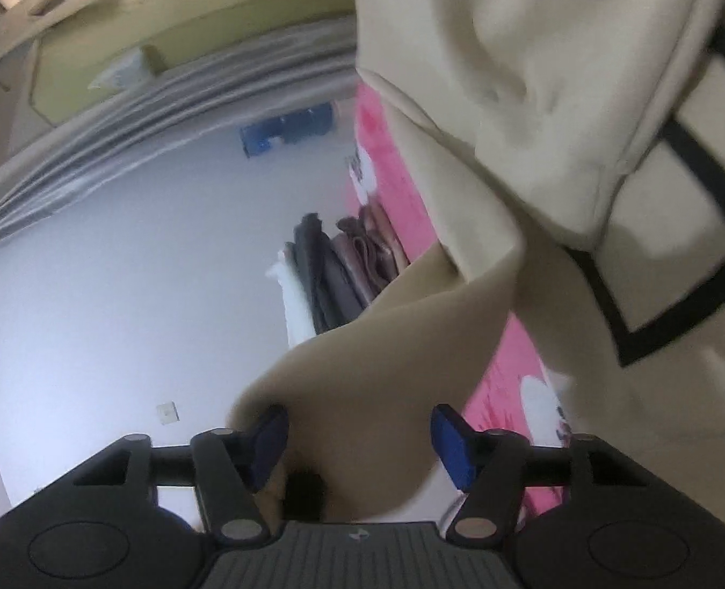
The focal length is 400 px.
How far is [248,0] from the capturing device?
1.25 meters

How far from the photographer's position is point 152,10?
121.0 centimetres

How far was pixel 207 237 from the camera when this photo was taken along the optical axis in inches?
55.91

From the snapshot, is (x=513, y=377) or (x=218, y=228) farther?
(x=218, y=228)

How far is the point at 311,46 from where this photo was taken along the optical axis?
1236 millimetres

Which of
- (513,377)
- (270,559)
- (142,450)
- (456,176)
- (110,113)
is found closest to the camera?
(270,559)

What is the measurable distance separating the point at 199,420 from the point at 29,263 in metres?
1.09

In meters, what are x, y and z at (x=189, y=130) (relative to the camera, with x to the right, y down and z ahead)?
(-0.624, -0.604, 1.279)

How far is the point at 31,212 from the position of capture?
1.31 metres

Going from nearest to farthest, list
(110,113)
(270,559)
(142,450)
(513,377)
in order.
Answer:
(270,559) < (142,450) < (513,377) < (110,113)

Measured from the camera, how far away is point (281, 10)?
1.30 meters

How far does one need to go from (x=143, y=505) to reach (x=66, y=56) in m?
2.01

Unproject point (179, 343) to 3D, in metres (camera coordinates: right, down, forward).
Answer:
(-0.683, 0.175, 1.381)

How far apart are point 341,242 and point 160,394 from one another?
1.18 m

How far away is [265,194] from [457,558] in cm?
151.0

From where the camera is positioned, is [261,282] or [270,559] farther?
[261,282]

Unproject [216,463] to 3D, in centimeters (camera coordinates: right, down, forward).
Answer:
(-2.9, 3.3, 7.1)

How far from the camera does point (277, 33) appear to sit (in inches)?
48.42

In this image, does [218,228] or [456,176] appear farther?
[218,228]

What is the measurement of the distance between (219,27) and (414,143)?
5.195 ft

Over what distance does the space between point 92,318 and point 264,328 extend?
29.41 inches

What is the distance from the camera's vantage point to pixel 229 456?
0.08m

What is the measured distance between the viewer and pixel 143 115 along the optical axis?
4.040ft
